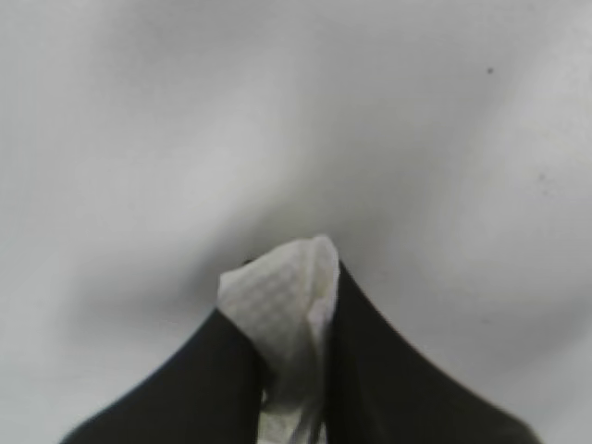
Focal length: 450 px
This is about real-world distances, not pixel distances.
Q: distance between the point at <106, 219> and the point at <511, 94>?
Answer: 9 cm
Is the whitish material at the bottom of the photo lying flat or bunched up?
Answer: Bunched up
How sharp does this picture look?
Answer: The picture is rather blurry and soft, with little fine detail.
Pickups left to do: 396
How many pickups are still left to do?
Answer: 396 pickups
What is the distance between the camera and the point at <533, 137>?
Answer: 9 cm
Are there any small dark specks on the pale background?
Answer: Yes, a few
